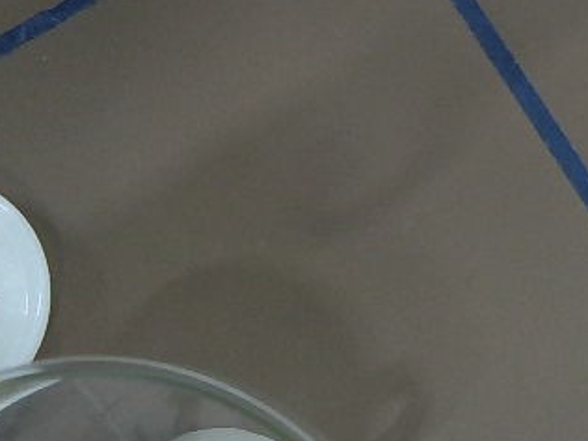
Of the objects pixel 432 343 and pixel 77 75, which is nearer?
pixel 432 343

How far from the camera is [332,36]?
15.26 inches

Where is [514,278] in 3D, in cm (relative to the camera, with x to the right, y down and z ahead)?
(9.5, 2.5, 36.9)

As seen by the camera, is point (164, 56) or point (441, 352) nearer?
point (441, 352)

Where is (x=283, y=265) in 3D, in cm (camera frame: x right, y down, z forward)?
(-0.4, 1.9, 37.8)

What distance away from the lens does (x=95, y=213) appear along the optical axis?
0.39 metres

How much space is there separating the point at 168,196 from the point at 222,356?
74 mm

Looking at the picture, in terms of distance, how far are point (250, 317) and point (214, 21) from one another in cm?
13.4

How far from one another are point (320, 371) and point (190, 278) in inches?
2.73

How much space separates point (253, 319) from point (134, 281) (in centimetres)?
5.5

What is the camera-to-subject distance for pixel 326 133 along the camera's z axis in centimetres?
38.3

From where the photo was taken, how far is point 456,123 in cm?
37.9

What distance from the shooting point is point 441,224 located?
37.4 centimetres

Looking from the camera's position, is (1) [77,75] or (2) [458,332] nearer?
(2) [458,332]

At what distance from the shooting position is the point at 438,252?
1.225 ft

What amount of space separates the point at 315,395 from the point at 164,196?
0.357 feet

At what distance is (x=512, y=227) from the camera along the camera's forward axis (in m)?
0.37

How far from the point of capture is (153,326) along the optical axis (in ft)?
1.25

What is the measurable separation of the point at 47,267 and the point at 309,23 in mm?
156

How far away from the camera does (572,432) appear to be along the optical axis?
36.0cm

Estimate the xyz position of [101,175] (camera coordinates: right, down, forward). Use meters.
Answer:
(-0.085, -0.020, 0.390)
